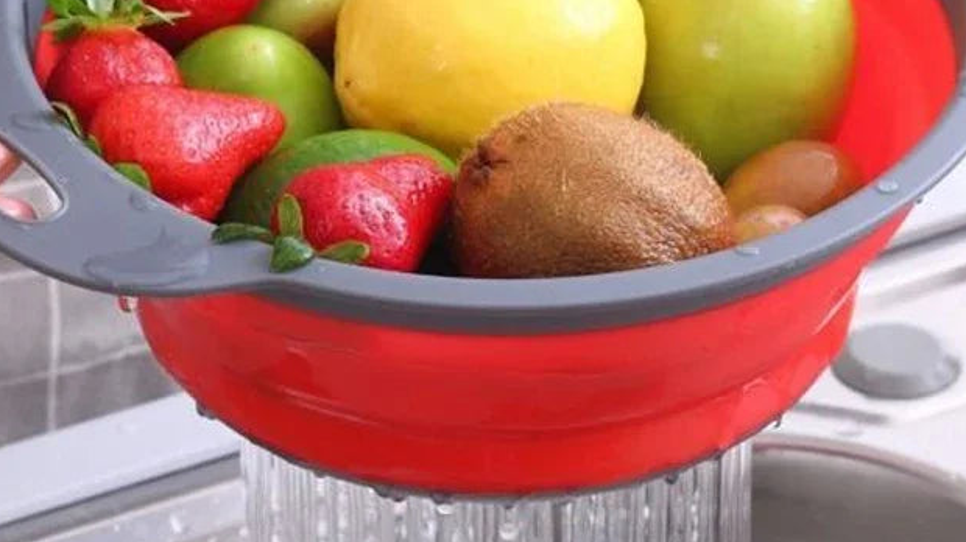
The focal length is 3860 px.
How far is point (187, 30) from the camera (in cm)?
99.2
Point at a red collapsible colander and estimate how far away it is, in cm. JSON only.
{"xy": [563, 332], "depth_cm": 84.5}
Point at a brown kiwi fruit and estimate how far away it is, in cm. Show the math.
Location: (585, 197)
Edge pixels: (457, 197), (725, 197)
Size in pixels = 725 − 457 = 268 px
Real size ≈ 6.2 cm
Depth = focal length × real size ÷ size in pixels = 3860 × 6.2 ÷ 268 = 89.3 cm
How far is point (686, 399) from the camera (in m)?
0.888
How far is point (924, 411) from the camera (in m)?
1.135
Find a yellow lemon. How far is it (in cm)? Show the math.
Location: (486, 30)
Edge pixels: (335, 58), (639, 2)
Size in pixels = √((639 − 335)² + (58 − 2)²) = 309 px
Real size ≈ 7.7 cm
Depth = focal length × real size ÷ size in pixels = 3860 × 7.7 ÷ 309 = 96.2 cm
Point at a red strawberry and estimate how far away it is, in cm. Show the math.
Location: (357, 214)
Edge pixels: (220, 240), (452, 192)
Size in pixels = √((452 − 220)² + (240 − 192)²) = 237 px
Real size ≈ 5.5 cm
Depth = focal length × real size ÷ size in pixels = 3860 × 5.5 ÷ 237 = 89.6 cm
